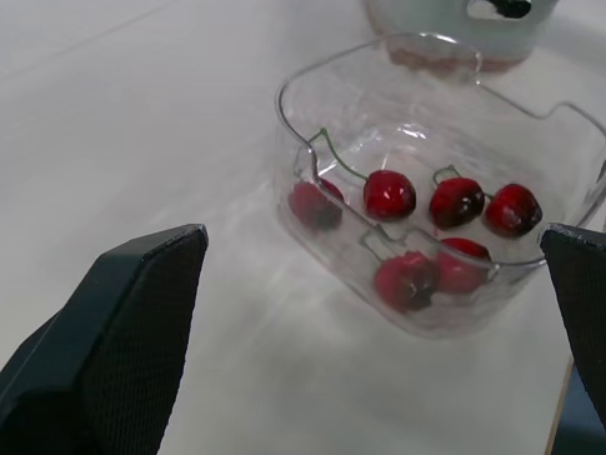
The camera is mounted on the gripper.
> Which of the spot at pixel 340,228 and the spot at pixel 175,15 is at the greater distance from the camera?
The spot at pixel 175,15, I'd say.
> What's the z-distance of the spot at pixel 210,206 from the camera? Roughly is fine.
I'd say 28cm.
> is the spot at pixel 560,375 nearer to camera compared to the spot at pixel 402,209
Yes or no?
Yes.
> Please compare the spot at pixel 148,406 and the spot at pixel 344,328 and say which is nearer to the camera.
It's the spot at pixel 148,406.
